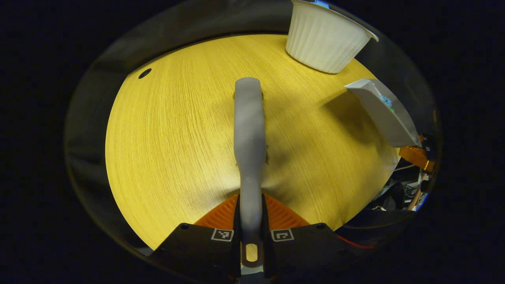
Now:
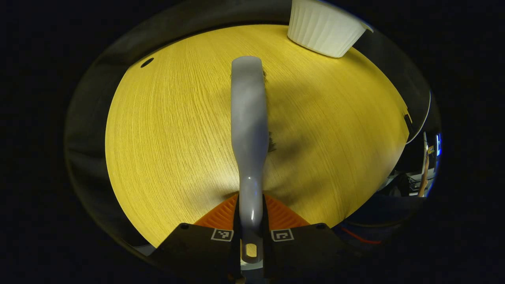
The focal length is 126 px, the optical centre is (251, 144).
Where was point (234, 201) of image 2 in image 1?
on the gripper
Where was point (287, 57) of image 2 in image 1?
[282, 77]
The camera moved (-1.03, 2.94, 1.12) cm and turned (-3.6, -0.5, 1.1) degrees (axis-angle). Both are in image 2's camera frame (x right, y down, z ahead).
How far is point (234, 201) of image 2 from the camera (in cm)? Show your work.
Match in image 1: it moves with the camera, so can't triangulate
Depth ≈ 11.4 cm
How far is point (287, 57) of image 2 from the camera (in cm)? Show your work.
Match in image 1: (282, 77)
Lens distortion: too large to triangulate
Depth ≈ 16.6 cm
